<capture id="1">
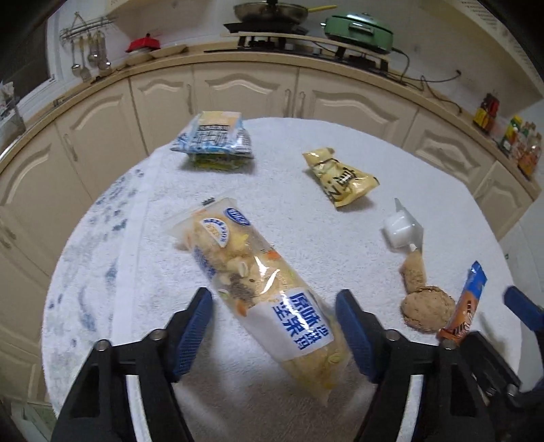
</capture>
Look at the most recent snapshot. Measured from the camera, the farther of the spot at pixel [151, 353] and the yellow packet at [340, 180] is the yellow packet at [340, 180].
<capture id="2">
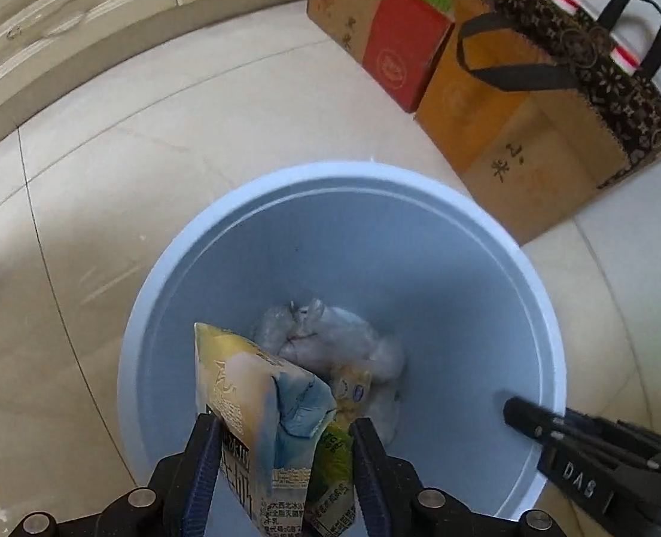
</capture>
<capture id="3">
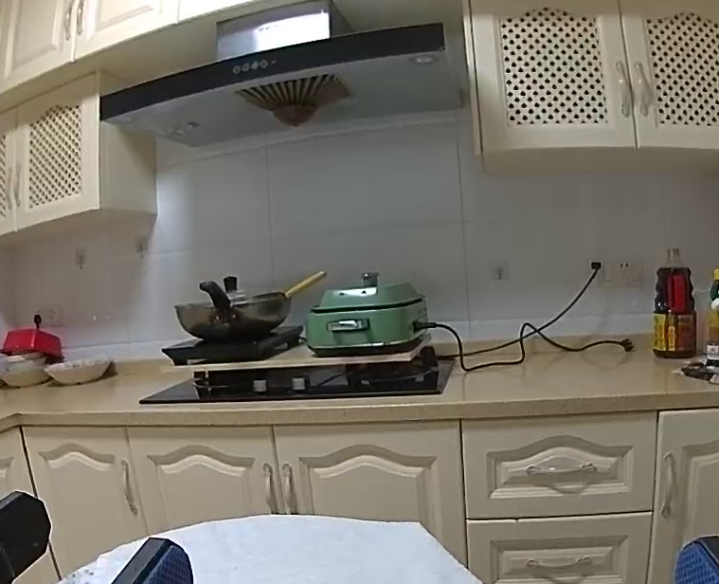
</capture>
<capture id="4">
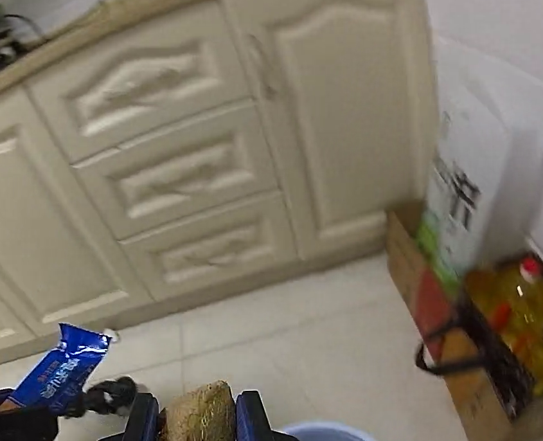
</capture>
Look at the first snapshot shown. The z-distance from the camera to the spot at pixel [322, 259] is 0.169 metres.
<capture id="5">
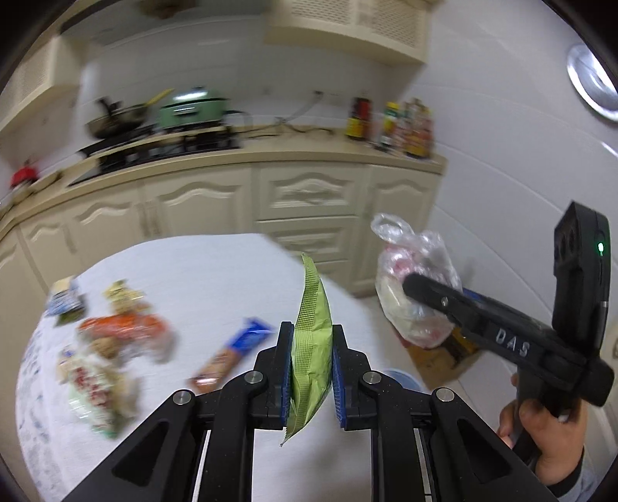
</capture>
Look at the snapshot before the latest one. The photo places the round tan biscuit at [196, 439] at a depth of 0.094 metres.
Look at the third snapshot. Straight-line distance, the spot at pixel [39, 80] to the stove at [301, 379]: 1.272 metres.
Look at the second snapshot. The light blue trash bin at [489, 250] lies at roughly 0.270 metres from the camera.
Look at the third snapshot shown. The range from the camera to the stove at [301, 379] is 1.332 metres.
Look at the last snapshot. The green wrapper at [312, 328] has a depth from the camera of 0.108 metres.
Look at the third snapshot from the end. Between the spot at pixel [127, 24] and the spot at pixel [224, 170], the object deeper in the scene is the spot at pixel [224, 170].
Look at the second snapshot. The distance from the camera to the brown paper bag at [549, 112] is 0.376 metres.
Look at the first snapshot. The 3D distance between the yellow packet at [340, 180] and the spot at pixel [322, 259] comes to 0.085 metres.
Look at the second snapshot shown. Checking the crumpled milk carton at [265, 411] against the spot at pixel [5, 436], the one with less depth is the crumpled milk carton at [265, 411].
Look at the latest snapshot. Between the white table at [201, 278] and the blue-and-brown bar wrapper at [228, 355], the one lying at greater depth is the white table.
